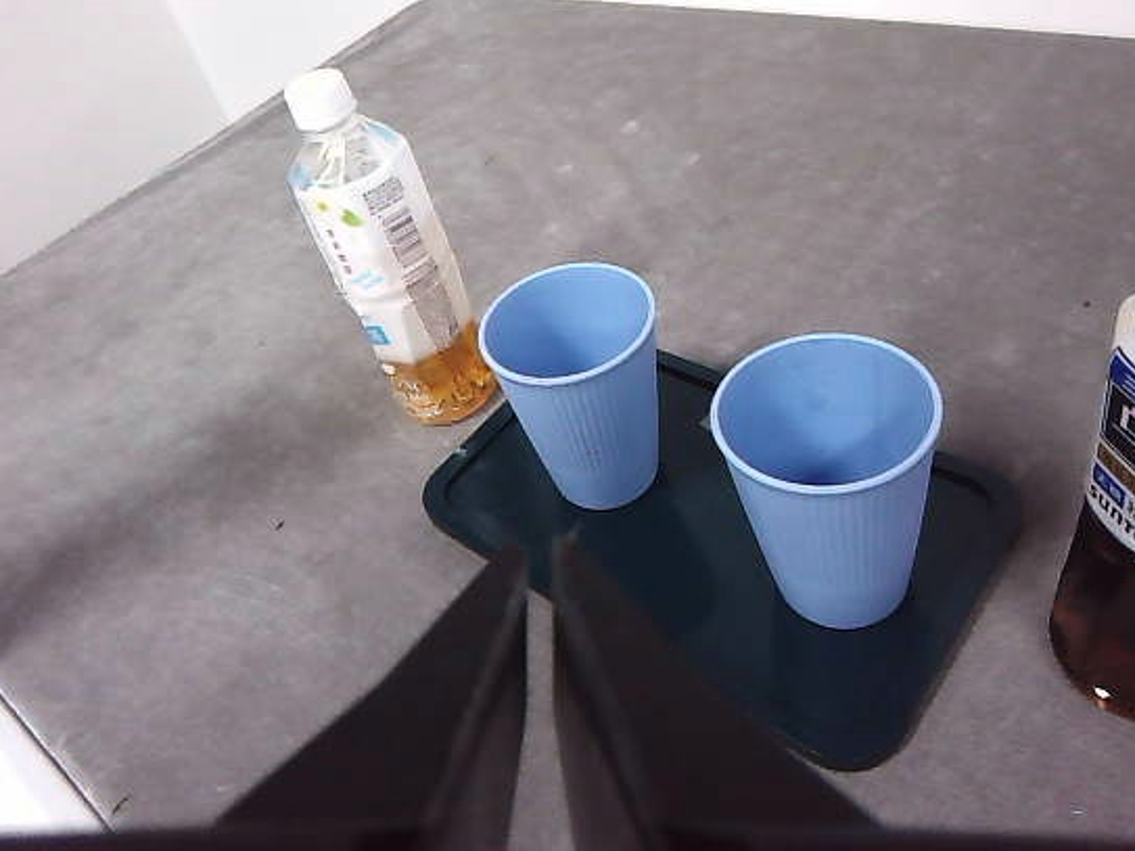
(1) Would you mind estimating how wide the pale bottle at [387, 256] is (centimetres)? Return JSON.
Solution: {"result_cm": 6.2}
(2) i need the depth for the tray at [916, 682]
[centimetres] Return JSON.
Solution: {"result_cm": 37.8}
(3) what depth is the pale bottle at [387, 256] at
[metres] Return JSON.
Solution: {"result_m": 0.468}
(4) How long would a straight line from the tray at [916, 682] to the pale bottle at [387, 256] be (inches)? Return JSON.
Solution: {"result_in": 11.9}
